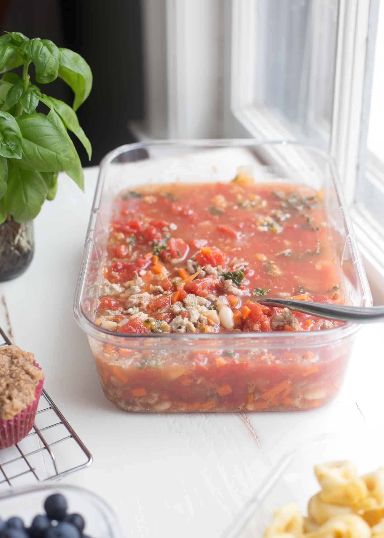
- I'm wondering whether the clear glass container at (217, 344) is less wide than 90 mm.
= nope
